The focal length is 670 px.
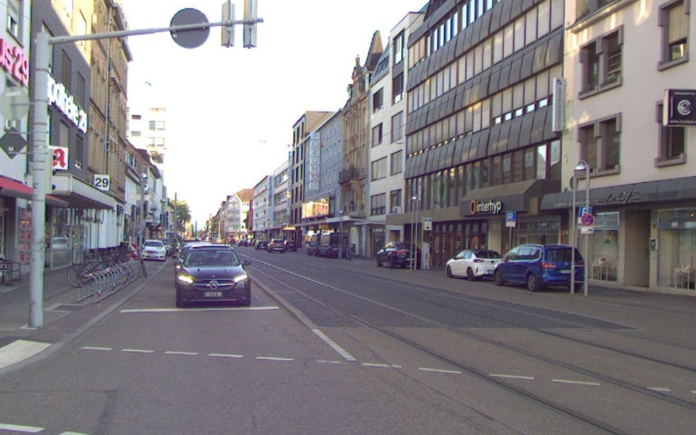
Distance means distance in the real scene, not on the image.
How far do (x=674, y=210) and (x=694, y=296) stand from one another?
6.00 m

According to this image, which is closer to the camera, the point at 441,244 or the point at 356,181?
the point at 441,244

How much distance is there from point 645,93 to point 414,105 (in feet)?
88.7

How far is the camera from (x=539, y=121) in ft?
114

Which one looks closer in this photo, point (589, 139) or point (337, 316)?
point (337, 316)

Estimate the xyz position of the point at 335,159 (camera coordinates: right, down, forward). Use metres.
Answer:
(-1.65, -6.60, 80.83)

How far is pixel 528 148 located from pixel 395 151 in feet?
75.7

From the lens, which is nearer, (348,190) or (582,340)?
(582,340)

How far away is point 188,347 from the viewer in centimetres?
956

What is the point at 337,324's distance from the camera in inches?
489

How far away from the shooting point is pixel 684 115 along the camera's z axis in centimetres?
2472

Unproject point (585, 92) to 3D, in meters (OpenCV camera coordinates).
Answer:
(10.09, -5.18, 31.11)

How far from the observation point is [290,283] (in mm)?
22636

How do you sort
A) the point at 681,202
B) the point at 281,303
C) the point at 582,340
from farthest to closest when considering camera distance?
the point at 681,202 → the point at 281,303 → the point at 582,340

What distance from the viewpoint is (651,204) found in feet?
87.8

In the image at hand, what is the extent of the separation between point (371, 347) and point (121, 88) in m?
49.2

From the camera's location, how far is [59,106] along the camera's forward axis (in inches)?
1111

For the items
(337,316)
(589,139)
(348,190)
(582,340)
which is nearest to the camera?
(582,340)

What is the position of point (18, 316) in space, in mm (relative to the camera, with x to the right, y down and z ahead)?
(-6302, 1819, 12096)

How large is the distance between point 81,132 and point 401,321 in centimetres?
2696

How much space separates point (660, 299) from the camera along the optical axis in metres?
22.9

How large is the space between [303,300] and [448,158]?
31.3 m

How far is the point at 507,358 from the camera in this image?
9542 millimetres
